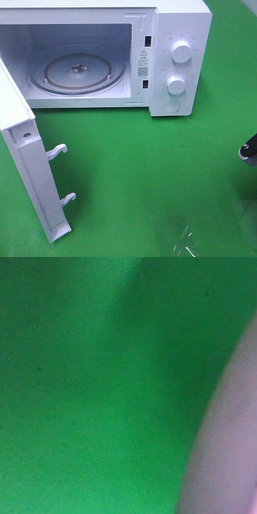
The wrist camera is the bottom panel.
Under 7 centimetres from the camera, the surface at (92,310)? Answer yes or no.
No.
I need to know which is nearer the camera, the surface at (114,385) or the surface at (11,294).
The surface at (11,294).
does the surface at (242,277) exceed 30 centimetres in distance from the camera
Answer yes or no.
No.
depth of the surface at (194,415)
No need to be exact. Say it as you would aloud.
Twenty centimetres.
